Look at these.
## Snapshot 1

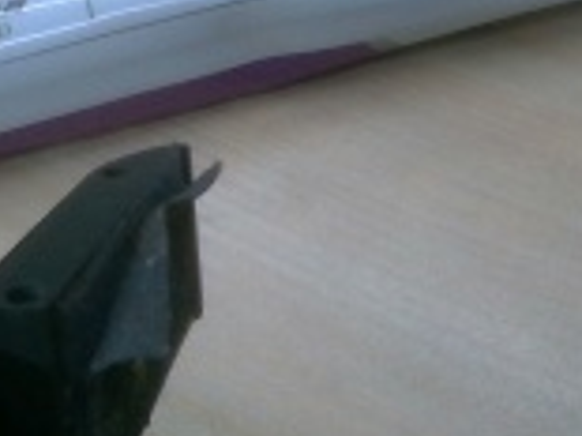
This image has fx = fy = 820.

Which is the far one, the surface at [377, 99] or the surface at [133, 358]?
surface at [377, 99]
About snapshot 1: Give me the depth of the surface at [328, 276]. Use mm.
144
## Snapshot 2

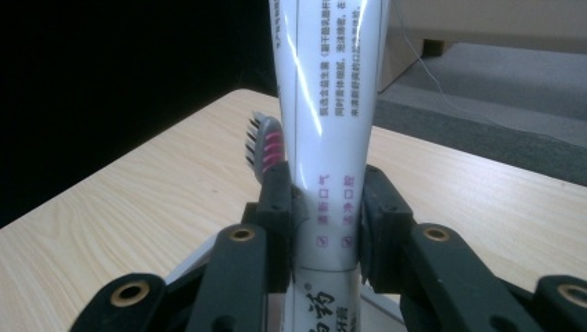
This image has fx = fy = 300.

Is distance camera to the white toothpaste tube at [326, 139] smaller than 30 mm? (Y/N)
N.
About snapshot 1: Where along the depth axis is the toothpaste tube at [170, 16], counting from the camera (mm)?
142
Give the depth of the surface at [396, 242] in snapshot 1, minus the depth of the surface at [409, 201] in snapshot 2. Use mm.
-162
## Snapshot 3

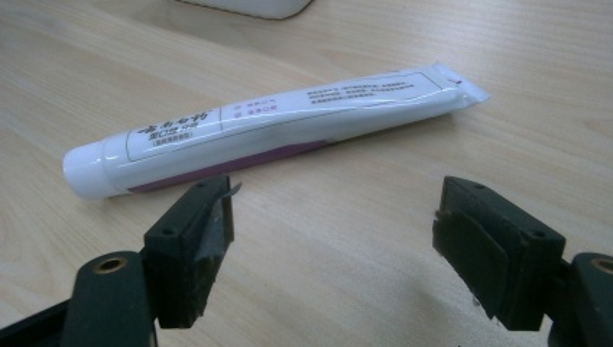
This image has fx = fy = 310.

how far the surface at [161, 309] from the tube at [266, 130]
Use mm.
93
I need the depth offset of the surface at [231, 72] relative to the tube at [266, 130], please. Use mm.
65
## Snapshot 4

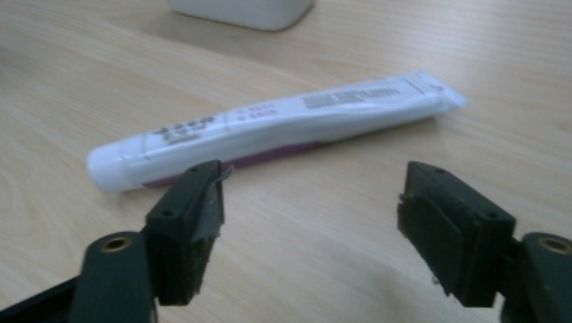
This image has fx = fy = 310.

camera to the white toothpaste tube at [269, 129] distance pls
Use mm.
157
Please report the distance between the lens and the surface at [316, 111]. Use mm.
156
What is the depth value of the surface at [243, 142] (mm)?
158
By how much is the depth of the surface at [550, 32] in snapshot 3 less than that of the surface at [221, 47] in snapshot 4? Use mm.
62
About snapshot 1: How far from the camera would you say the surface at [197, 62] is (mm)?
148
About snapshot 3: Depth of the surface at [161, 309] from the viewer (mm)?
67
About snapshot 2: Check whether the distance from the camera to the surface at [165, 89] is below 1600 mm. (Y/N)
Y.
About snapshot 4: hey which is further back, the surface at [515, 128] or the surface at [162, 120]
surface at [162, 120]
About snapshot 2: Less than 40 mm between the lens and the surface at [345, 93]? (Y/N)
N.
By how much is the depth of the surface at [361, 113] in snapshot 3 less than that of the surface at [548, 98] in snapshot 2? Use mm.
1340
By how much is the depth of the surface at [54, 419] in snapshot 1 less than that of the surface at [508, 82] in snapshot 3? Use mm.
103
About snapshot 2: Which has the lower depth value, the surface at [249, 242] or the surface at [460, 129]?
surface at [249, 242]
